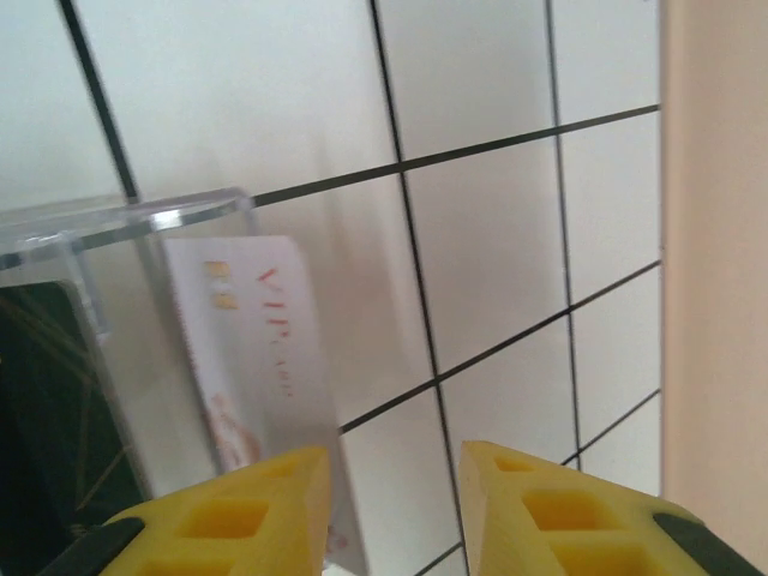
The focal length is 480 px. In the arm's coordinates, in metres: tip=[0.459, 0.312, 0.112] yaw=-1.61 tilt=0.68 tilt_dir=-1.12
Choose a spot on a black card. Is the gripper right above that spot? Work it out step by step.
Black card: at (48, 408)
Going straight down, the gripper lands at: (239, 357)
Gap right in the picture ≈ -0.055 m
Gap up in the picture ≈ 0.009 m (measured in the arm's xy plane; from this camera angle, the point appears below the landing spot)
Picture right, in the arm's axes = (cos(yaw), sin(yaw)) = (cos(-1.61), sin(-1.61)) = (-0.039, -0.999)
Picture up, in the arm's axes = (-sin(yaw), cos(yaw)) = (0.999, -0.039)
Move = gap right × picture right + gap up × picture up = -0.055 × (-0.039, -0.999) + 0.009 × (0.999, -0.039) = (0.011, 0.055) m
New position = tip + move = (0.459, 0.312) + (0.011, 0.055) = (0.470, 0.367) m
Distance to move = √(0.011² + 0.055²) = 0.056 m
Lined up (within 0.02 m)? 0.056 ≥ 0.02, so no
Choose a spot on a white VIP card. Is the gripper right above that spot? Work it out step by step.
White VIP card: at (246, 348)
Going straight down, the gripper lands at: (239, 357)
Gap right in the picture ≈ -0.016 m
Gap up in the picture ≈ 0.019 m
Picture right, in the arm's axes = (cos(yaw), sin(yaw)) = (cos(-1.61), sin(-1.61)) = (-0.039, -0.999)
Picture up, in the arm's axes = (-sin(yaw), cos(yaw)) = (0.999, -0.039)
Move = gap right × picture right + gap up × picture up = -0.016 × (-0.039, -0.999) + 0.019 × (0.999, -0.039) = (0.020, 0.015) m
New position = tip + move = (0.459, 0.312) + (0.020, 0.015) = (0.479, 0.327) m
Distance to move = √(0.020² + 0.015²) = 0.025 m
Lined up (within 0.02 m)? 0.025 ≥ 0.02, so no
